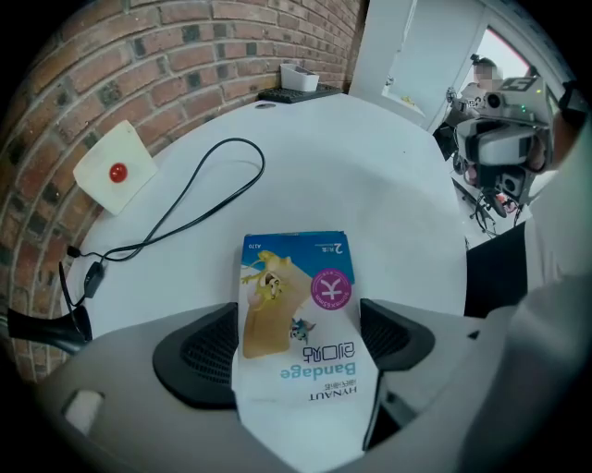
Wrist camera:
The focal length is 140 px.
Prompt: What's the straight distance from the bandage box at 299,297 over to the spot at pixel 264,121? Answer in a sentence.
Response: The distance of the bandage box at 299,297 from the spot at pixel 264,121 is about 0.342 m.

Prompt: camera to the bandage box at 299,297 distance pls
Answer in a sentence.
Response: The distance between the lens and the bandage box at 299,297 is 0.092 m.

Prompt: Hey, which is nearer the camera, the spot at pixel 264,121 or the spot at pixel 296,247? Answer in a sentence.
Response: Checking the spot at pixel 264,121 against the spot at pixel 296,247, the one with less depth is the spot at pixel 296,247.

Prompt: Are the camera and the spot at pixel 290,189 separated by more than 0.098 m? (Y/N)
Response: Y.

